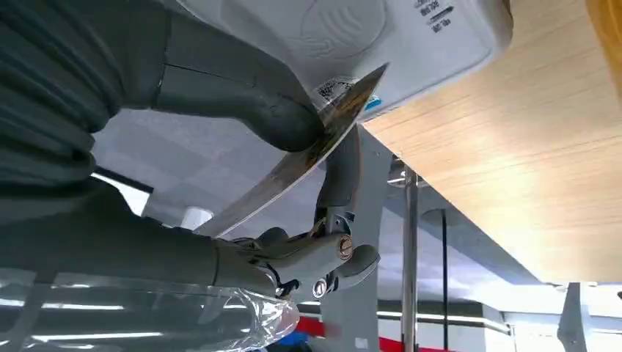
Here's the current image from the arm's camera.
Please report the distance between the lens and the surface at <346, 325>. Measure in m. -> Maybe 1.007m.
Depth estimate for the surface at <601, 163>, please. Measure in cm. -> Depth: 20.5cm.
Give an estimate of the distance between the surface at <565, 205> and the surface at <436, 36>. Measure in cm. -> It comes to 23.5cm.
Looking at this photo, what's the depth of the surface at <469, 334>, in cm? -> The depth is 433.4cm.
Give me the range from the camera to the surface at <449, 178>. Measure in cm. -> The surface at <449, 178> sits about 24.9cm away.
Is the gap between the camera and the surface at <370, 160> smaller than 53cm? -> No.
